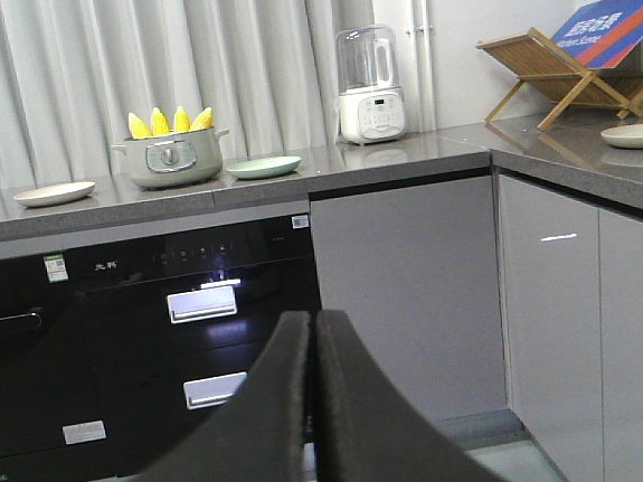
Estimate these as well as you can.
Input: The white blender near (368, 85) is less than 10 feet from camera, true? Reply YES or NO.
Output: YES
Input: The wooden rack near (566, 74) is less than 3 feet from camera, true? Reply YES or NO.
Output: NO
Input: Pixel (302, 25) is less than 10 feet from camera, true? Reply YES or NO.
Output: YES
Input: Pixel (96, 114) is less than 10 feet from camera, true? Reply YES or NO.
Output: YES
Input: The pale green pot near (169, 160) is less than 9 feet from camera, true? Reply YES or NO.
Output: YES
